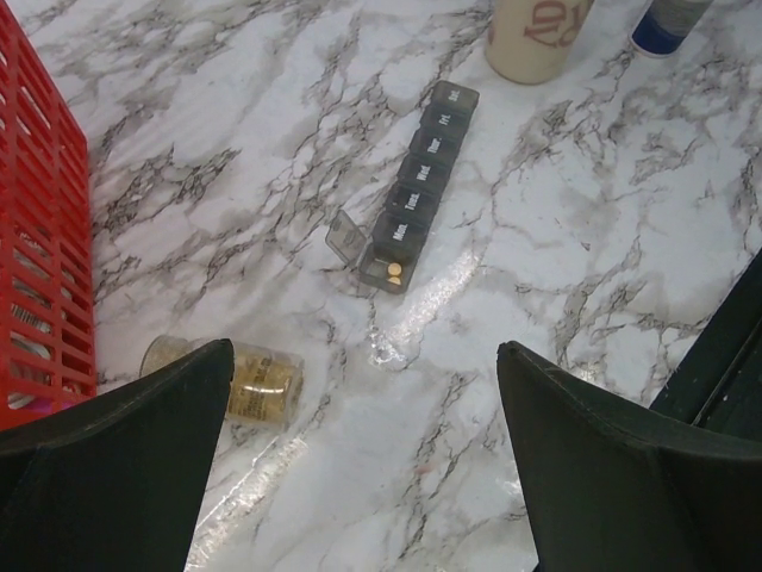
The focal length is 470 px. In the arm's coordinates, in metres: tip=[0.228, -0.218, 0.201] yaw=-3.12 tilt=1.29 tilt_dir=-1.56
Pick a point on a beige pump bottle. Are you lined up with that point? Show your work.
Beige pump bottle: pixel (532, 32)
Spot straight below the gripper: (361, 427)
Error right in the picture ≈ 0.137 m
Error up in the picture ≈ 0.310 m
Picture right, in the arm's axes = (cos(yaw), sin(yaw)) = (cos(-3.12), sin(-3.12)) = (-1.000, -0.022)
Picture up, in the arm's axes = (-sin(yaw), cos(yaw)) = (0.022, -1.000)
Move = error right × picture right + error up × picture up = 0.137 × (-1.000, -0.022) + 0.310 × (0.022, -1.000) = (-0.130, -0.313) m
Target = tip + move = (0.228, -0.218) + (-0.130, -0.313) = (0.098, -0.531) m
Distance to move = √((-0.130)² + (-0.313)²) = 0.339 m
Lined up (within 0.02 m)? 0.339 ≥ 0.02, so no
